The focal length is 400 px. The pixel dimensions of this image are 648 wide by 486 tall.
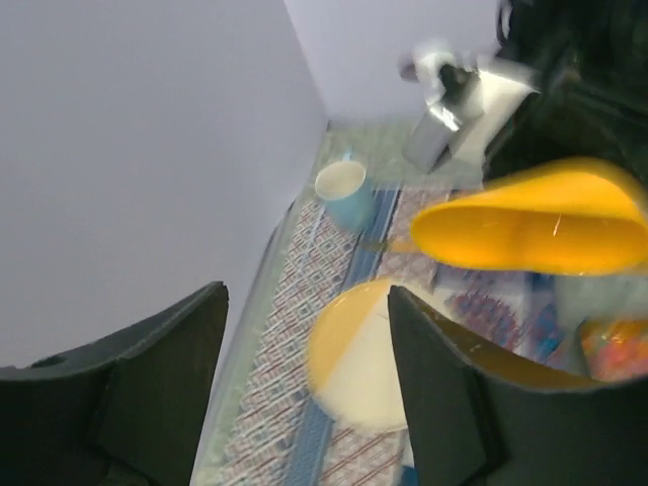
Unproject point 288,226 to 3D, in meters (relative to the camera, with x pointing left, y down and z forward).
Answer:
(0.062, -0.034, 0.709)

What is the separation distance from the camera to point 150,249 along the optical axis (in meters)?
0.453

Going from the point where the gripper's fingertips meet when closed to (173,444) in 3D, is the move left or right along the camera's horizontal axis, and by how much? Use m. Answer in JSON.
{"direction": "left", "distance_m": 0.032}

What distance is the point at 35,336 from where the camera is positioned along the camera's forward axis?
0.333 meters

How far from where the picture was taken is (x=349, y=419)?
476 mm

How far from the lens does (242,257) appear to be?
2.109 feet

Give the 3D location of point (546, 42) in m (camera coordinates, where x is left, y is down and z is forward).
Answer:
(-0.149, -0.136, 0.261)

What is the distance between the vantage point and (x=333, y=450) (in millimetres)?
467

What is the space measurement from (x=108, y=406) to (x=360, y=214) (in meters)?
0.580

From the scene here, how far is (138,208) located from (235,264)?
21.2cm

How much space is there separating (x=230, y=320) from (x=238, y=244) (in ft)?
0.391

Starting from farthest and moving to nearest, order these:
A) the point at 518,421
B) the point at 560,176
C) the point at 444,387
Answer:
the point at 560,176 → the point at 444,387 → the point at 518,421

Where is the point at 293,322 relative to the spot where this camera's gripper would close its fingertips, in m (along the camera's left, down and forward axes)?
(0.038, 0.096, 0.438)

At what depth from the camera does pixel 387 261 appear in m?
0.599

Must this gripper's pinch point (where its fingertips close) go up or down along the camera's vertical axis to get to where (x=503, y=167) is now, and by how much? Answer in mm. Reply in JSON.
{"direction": "up", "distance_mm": 67}

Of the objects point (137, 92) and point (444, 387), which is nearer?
point (444, 387)

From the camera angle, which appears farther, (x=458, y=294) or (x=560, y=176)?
(x=458, y=294)

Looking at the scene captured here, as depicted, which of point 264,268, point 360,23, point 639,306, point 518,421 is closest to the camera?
point 518,421

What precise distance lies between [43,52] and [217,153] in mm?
254

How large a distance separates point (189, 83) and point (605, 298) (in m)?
0.581

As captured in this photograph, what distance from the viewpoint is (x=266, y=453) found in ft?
1.603

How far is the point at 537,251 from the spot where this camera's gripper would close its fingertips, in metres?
0.122

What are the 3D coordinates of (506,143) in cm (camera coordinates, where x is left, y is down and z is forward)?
(-11.4, -6.3, 24.3)

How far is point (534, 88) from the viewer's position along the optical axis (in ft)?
0.745

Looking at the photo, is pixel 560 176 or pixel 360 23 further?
pixel 360 23

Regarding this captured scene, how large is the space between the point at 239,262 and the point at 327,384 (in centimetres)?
24.2

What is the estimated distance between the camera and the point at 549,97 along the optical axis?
215mm
